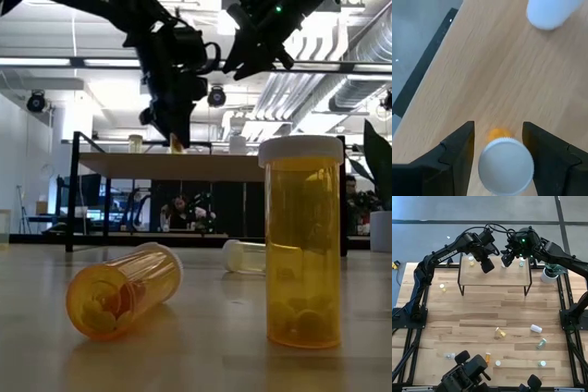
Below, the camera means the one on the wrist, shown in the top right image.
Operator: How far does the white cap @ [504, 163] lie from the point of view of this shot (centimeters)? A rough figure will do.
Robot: 8 centimetres.
